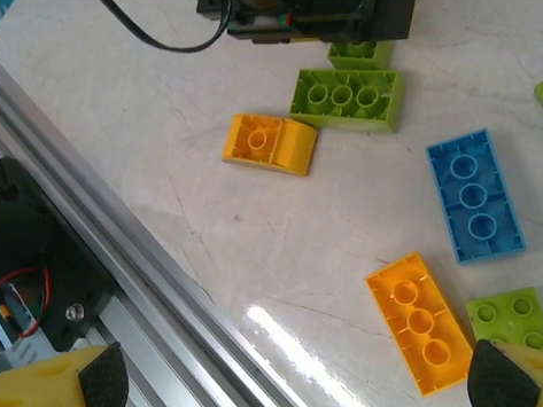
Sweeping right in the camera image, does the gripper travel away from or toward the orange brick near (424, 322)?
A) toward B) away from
A) toward
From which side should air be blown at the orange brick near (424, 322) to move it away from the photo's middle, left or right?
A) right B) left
B) left
